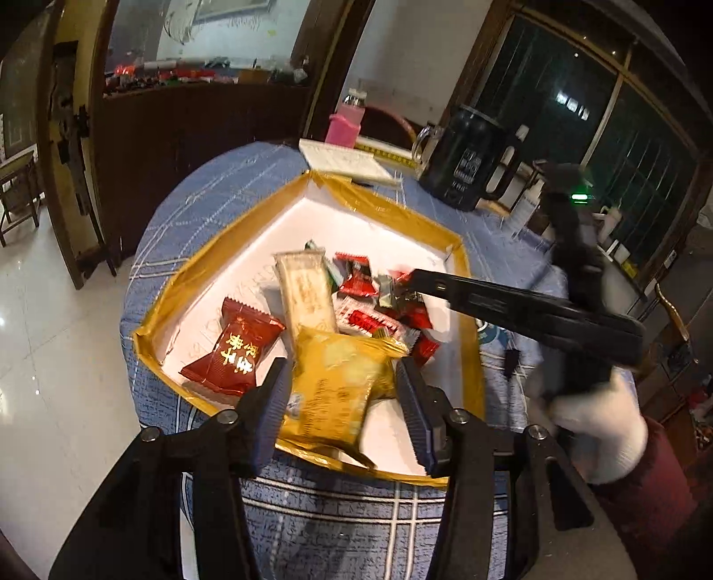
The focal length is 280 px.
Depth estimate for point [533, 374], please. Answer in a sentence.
The camera is 145 millimetres from point [533, 374].
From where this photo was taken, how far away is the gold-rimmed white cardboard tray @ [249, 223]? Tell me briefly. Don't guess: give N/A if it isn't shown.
241 millimetres from the camera.
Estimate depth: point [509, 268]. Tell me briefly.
Maybe 474 millimetres.
